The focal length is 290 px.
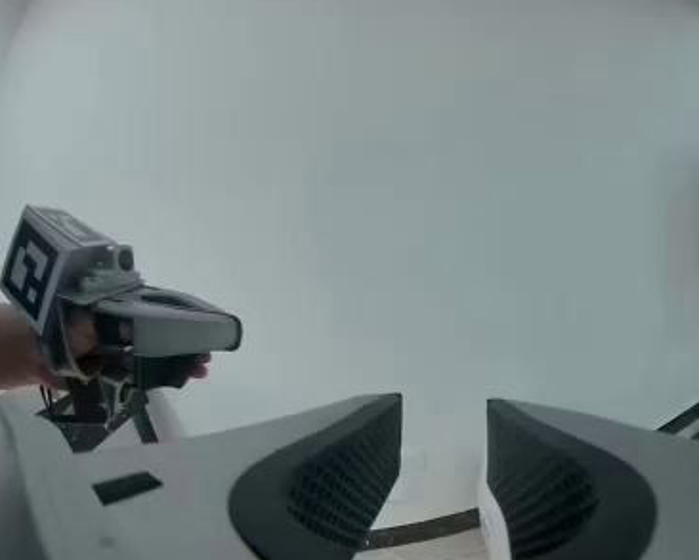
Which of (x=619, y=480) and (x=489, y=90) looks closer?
(x=619, y=480)

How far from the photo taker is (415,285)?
2.501ft

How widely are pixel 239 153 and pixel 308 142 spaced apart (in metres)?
0.195

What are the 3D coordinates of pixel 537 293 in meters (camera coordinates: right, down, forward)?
(0.538, 0.047, 0.718)

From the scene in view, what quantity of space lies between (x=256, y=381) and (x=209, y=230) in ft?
1.433

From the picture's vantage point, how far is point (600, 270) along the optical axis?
0.681m

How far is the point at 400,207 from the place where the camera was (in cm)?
74.2

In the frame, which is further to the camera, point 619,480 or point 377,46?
point 377,46

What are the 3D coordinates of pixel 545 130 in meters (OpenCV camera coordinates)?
(0.553, -0.454, 0.654)

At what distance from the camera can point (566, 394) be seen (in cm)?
74.2

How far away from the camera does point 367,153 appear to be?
0.736 m

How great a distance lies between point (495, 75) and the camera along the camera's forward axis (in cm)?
65.4

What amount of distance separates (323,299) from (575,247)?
762 mm

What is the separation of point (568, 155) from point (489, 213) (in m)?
0.334

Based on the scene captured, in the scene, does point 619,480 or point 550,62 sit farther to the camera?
point 550,62

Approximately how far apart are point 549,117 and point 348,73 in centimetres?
61.1

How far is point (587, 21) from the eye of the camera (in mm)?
563

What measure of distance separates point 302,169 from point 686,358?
1648 mm

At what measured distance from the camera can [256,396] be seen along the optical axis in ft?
2.833

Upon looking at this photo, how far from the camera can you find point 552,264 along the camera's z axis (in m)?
0.702

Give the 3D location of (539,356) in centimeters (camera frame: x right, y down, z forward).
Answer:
(56.2, 25.0, 73.9)
